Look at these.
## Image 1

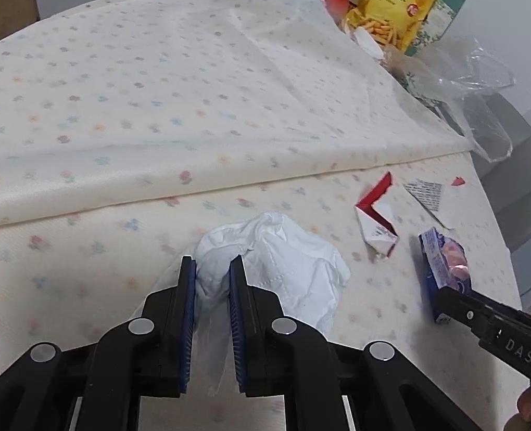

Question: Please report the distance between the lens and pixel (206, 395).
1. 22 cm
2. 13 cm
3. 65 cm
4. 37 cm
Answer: 2

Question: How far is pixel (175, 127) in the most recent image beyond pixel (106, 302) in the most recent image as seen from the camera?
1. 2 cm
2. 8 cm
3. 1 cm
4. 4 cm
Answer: 2

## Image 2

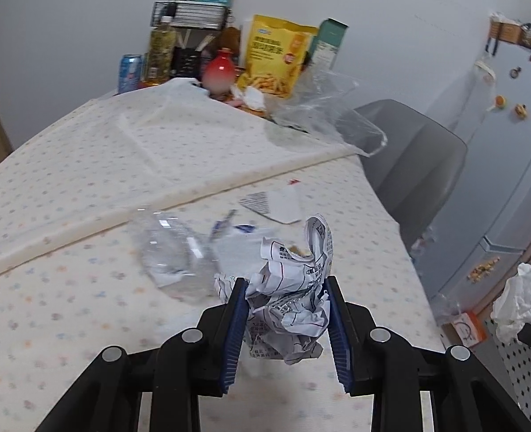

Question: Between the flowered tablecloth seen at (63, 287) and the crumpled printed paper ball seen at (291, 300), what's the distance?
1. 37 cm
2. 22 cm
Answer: 2

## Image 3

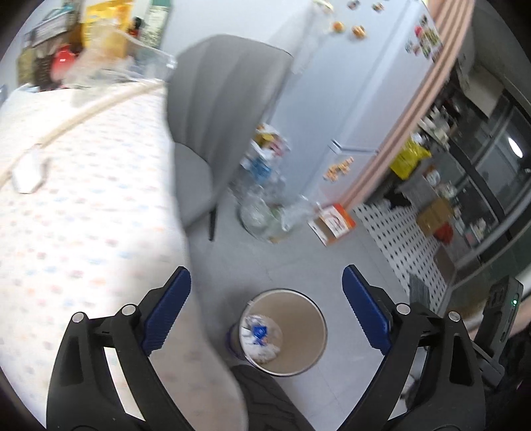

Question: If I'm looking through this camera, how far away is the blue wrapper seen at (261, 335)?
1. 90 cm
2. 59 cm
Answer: 2

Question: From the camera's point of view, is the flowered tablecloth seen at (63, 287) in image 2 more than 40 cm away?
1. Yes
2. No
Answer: 2

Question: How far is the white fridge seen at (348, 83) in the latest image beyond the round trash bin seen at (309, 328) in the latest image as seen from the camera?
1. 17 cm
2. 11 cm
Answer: 1

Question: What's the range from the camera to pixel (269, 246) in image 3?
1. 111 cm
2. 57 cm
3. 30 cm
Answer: 1

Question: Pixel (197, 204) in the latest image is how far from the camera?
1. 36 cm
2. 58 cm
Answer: 2

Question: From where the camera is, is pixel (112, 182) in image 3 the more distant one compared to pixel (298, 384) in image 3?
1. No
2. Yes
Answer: 1

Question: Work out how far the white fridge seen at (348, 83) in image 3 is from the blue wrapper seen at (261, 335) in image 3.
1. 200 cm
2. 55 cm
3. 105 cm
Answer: 3

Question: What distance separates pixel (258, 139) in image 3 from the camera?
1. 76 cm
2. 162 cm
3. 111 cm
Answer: 3

